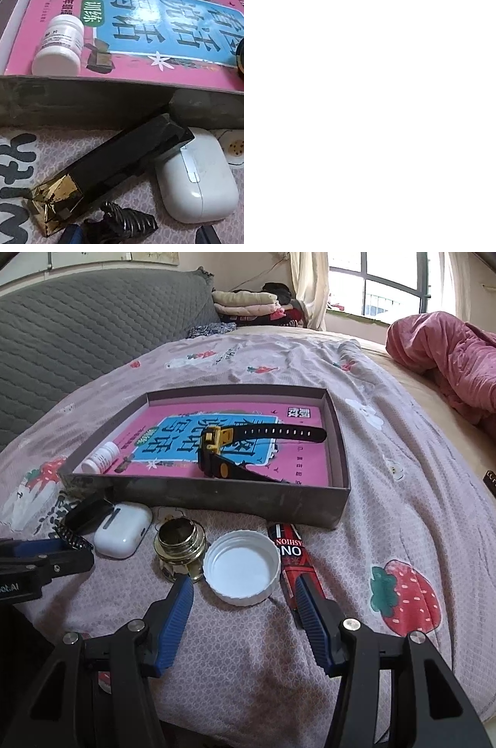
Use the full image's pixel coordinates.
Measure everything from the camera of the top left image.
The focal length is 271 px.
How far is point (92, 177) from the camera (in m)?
0.116
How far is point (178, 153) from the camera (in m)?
0.141
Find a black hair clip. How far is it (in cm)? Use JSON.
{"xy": [120, 226], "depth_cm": 11.4}
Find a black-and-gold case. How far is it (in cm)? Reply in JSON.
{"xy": [103, 167], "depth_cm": 11.8}
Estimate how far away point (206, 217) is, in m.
0.134
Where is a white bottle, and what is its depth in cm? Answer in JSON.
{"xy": [59, 46], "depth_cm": 12.8}
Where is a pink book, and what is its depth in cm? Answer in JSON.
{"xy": [147, 36], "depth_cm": 19.4}
